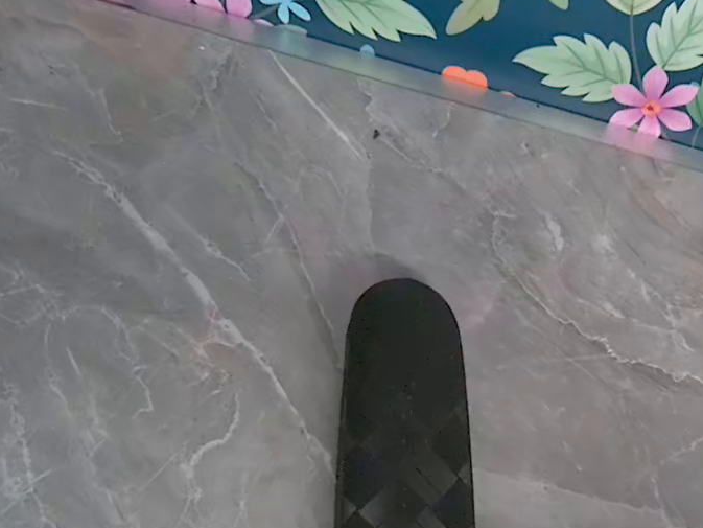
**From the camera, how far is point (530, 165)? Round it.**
Around 44 cm.

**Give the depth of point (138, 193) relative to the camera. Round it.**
Around 42 cm.

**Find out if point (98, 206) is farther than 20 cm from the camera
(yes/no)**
Yes.

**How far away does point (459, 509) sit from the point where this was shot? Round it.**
Around 30 cm.

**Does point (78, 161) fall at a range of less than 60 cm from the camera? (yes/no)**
Yes.

